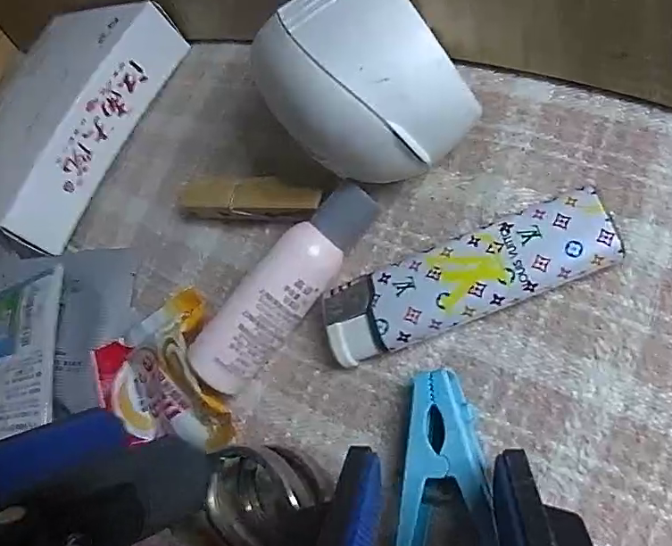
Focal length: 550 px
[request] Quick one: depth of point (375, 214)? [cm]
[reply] 15.5 centimeters.
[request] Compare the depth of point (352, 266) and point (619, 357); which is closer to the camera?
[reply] Point (619, 357).
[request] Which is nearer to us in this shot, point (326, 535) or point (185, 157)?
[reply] Point (326, 535).
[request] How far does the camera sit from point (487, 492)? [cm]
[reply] 11.6 centimeters.
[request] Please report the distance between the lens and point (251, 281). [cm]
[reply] 15.4 centimeters.
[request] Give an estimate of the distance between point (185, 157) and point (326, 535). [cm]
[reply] 17.0 centimeters.
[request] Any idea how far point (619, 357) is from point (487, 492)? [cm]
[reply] 4.6 centimeters.
